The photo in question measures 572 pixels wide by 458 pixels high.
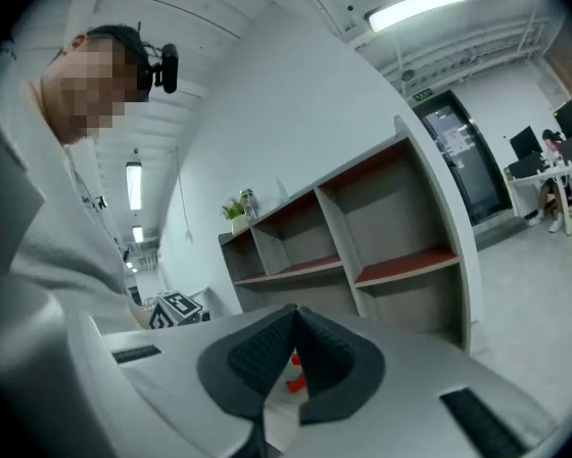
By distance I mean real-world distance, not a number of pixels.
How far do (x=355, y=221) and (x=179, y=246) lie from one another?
2.367 m

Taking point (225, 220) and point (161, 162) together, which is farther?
point (161, 162)

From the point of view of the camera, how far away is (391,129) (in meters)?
0.333

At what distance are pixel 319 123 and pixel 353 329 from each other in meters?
0.597

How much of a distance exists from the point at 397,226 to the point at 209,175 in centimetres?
119.5

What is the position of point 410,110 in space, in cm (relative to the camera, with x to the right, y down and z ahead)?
(34.3, -33.4, 28.6)

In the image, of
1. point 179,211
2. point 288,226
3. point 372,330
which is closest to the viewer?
point 372,330

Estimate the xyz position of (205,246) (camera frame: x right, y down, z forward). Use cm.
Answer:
(-70.7, 15.9, 129.3)

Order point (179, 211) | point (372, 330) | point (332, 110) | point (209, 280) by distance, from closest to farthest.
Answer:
1. point (372, 330)
2. point (332, 110)
3. point (209, 280)
4. point (179, 211)

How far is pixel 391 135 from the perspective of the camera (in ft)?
1.104

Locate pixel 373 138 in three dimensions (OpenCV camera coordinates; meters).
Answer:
(0.254, -0.268, 0.372)

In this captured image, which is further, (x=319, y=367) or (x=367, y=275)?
(x=367, y=275)

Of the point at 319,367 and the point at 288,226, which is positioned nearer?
the point at 319,367

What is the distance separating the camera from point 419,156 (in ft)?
0.744

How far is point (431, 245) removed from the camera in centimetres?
31.0

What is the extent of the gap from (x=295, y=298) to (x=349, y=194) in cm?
49.8

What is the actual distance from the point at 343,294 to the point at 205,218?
1155mm

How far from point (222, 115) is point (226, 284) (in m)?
1.243

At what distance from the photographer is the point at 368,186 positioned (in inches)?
16.11

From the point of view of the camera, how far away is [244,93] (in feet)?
2.374

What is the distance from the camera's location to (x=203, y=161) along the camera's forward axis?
3.714 feet

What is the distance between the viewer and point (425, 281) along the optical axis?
32.8cm

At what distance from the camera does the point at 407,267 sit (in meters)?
0.287
